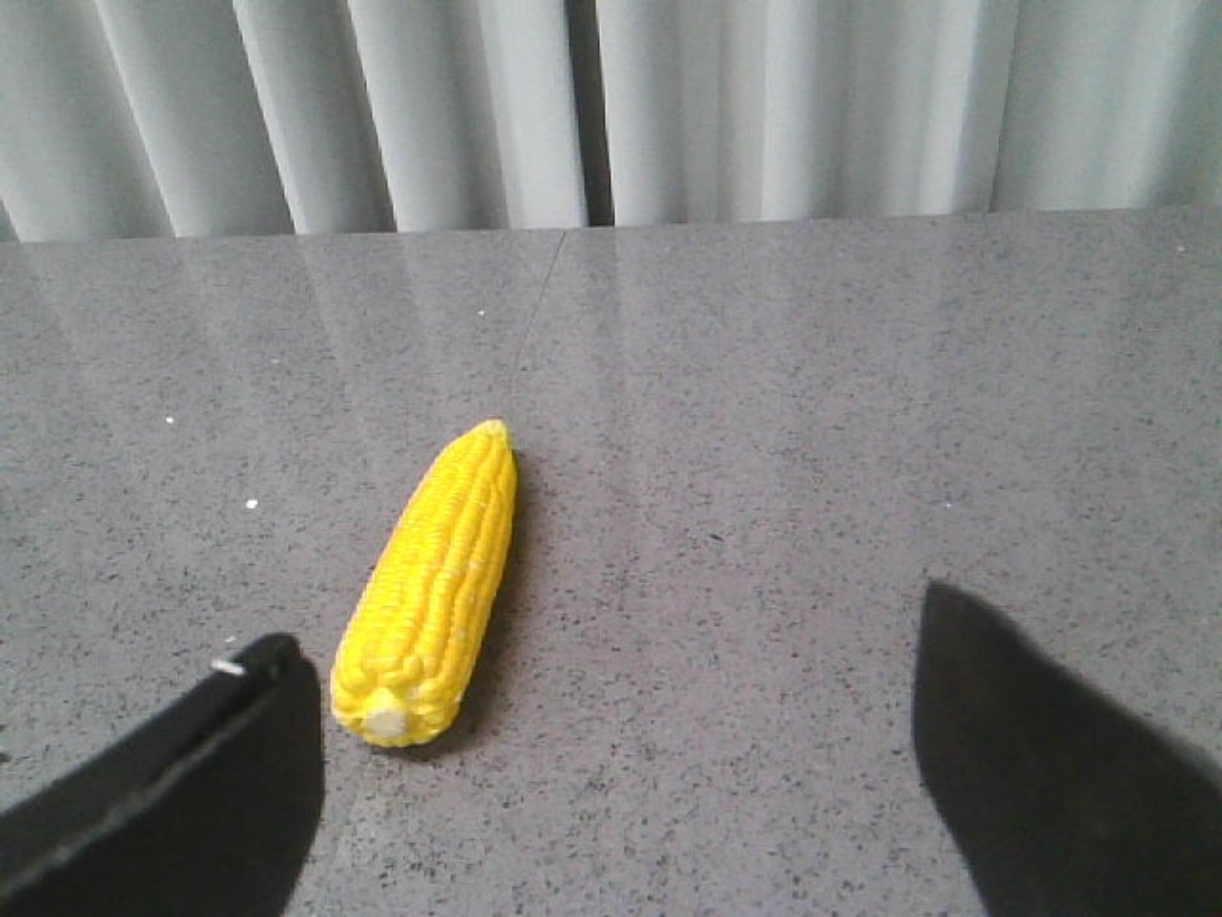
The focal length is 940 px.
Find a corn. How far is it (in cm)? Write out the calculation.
Pixel: (409, 648)
Endpoints: (379, 560), (492, 603)
Span in pixels = √((492 − 379)² + (603 − 560)²) = 121 px
Real span ≈ 4.5 cm
Distance from the camera = focal length × real span ÷ span in pixels = 940 × 4.5 ÷ 121 = 35.0 cm
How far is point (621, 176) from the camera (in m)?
0.724
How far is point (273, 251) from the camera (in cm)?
73.9
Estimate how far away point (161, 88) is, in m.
0.714
